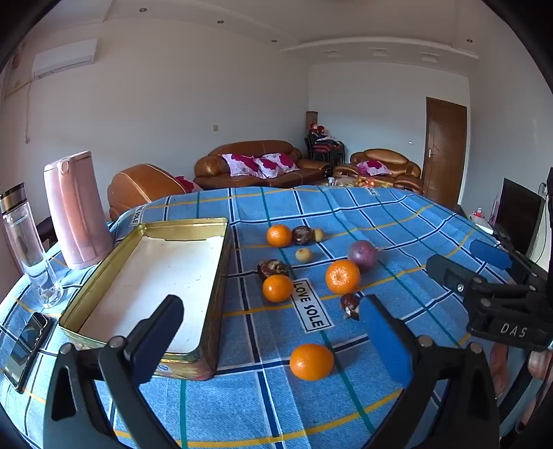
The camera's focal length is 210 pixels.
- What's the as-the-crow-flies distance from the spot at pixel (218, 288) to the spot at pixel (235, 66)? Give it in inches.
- 139.0 in
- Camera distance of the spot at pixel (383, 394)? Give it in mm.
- 136 mm
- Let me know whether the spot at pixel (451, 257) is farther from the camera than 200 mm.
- Yes
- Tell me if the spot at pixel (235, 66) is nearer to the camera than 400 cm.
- Yes
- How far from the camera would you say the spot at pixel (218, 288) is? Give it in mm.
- 234 mm
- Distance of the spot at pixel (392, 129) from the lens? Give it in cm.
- 323.0 cm
